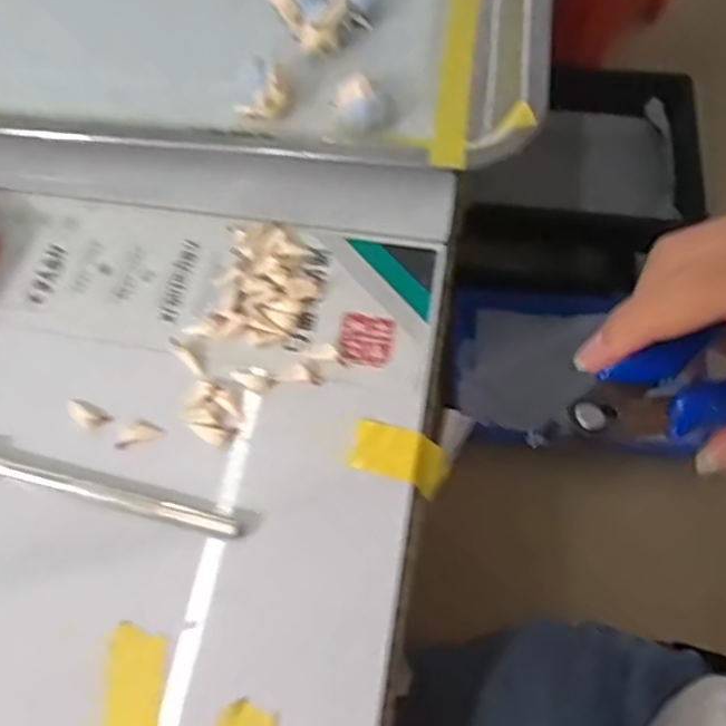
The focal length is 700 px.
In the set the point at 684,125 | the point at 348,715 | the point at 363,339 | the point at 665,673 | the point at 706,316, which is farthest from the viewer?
the point at 684,125

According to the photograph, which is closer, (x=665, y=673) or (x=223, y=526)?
(x=223, y=526)

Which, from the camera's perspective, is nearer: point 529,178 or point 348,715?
point 348,715

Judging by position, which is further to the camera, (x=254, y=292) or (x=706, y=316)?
(x=254, y=292)

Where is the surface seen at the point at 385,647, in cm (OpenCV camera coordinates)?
(0.7, 9.8, 24.8)

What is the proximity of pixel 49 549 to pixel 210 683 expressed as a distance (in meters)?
0.077

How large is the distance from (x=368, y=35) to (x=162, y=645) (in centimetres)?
30.7

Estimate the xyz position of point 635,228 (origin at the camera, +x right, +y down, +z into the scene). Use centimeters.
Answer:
(38.3, -19.5, 105.2)

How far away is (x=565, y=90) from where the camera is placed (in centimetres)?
119.0

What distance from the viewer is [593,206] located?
1187 mm

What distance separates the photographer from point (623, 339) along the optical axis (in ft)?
0.728

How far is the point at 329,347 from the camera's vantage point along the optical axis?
0.290m

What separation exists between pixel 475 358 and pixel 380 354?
83.9cm

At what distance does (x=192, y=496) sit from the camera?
26.4 centimetres

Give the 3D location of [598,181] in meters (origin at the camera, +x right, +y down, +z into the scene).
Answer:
(0.375, -0.297, 1.186)

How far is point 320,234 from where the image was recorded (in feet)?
1.040

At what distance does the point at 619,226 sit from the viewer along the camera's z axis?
3.478 ft

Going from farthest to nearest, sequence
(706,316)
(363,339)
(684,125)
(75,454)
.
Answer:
(684,125)
(363,339)
(75,454)
(706,316)

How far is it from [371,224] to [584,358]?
0.125 metres

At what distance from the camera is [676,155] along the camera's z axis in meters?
1.144

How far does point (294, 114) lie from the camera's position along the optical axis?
347 millimetres

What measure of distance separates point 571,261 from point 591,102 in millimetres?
299

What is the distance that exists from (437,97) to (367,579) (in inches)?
9.08
